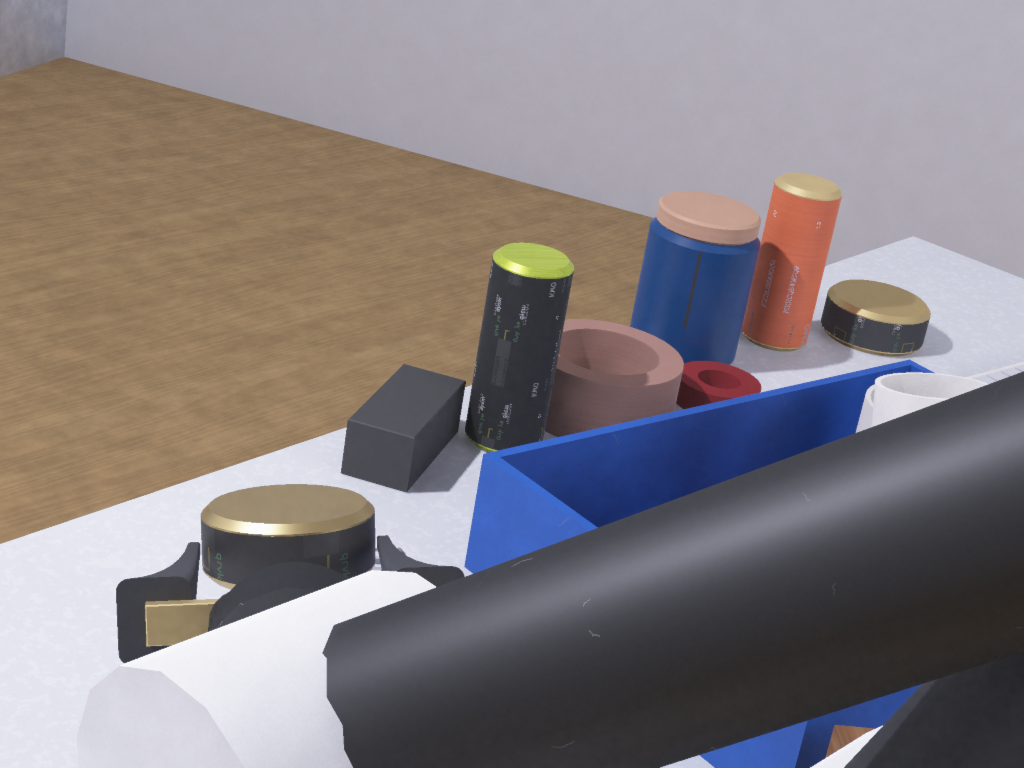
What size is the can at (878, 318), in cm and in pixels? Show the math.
True size ≈ 8.4 cm
Opposite edges: (824, 305), (926, 330)
Apparent size = √((926 - 824)² + (330 - 305)²) = 105 px
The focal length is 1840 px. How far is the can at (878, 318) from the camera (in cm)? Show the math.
Depth = focal length · true size / apparent size = 1840 · 8.4 / 105 = 147.2 cm
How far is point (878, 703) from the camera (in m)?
0.915
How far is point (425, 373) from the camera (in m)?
1.221
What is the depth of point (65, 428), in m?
3.065
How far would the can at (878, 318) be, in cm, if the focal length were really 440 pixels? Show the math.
Depth = focal length · true size / apparent size = 440 · 8.4 / 105 = 35.2 cm
